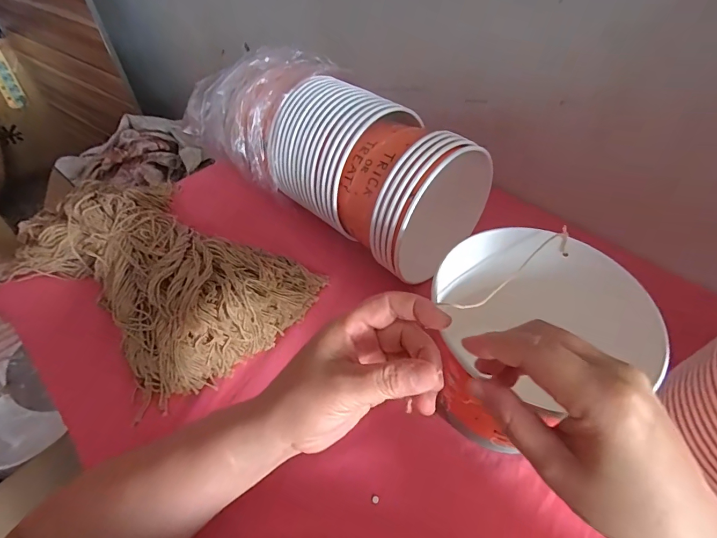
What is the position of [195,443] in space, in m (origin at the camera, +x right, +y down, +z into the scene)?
(-0.103, 0.110, 0.248)

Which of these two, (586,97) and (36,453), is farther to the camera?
(36,453)

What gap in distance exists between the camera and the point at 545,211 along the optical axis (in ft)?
1.694

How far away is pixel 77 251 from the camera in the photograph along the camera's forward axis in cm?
47.0

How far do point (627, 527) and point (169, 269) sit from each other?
0.413m

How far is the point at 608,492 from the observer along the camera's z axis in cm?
16.5

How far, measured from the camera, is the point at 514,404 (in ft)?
0.644

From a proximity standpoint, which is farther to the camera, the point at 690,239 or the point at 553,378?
the point at 690,239

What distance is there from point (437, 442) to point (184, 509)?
0.702 ft

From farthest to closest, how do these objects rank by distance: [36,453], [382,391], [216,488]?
[36,453]
[216,488]
[382,391]

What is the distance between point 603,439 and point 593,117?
0.439m

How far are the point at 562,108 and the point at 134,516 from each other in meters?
0.587

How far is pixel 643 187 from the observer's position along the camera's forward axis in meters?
0.441

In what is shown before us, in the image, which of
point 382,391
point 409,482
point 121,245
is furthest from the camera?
point 121,245

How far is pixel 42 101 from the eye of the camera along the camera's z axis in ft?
5.872

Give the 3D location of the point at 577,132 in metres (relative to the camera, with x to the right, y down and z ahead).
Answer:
(0.271, -0.168, 0.485)

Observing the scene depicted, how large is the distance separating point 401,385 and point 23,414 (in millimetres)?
793

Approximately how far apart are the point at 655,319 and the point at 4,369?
2.625ft

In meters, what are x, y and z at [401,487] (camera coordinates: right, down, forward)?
(0.037, 0.186, 0.334)

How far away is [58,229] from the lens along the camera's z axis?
18.41 inches

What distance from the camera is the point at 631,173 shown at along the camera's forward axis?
45.0 cm

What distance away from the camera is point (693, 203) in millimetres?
402
